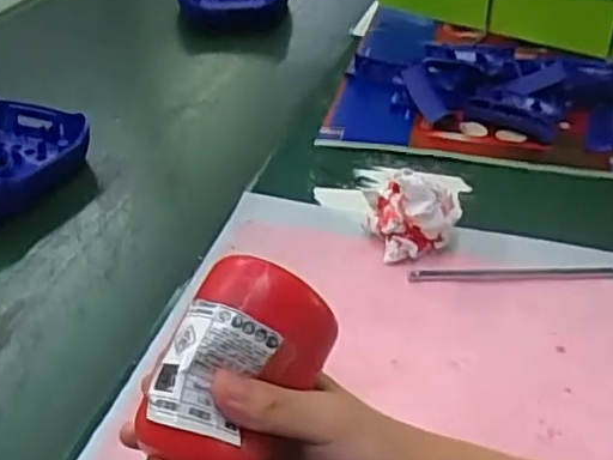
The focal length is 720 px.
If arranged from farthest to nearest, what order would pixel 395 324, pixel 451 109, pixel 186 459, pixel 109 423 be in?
pixel 451 109, pixel 395 324, pixel 109 423, pixel 186 459

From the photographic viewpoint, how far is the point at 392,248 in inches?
21.40

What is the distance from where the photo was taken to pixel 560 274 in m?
0.54

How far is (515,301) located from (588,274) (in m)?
0.06

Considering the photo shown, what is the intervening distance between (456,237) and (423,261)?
0.139 ft

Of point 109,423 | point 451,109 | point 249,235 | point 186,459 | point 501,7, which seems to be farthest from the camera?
point 501,7

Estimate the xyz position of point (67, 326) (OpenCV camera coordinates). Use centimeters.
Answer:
(-16.8, 6.8, 49.6)

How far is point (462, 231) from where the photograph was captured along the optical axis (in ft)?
1.88

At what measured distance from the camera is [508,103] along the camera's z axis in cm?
74.1

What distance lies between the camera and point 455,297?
0.52 meters

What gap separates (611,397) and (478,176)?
255 millimetres

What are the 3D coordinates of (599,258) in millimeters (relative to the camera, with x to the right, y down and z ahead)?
(216, 21, 554)

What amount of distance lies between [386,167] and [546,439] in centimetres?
31.0

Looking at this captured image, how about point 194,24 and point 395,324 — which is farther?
point 194,24

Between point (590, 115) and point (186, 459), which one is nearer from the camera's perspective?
point (186, 459)

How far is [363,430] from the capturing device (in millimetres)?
324

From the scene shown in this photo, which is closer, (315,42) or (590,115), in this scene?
(590,115)

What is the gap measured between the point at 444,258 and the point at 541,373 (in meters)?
0.12

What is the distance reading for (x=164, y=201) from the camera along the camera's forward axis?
0.65m

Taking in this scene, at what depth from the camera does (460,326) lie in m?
0.49

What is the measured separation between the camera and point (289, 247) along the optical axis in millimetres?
559

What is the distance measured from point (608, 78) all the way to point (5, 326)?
625 millimetres

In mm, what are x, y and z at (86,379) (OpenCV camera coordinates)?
(-146, 99, 469)
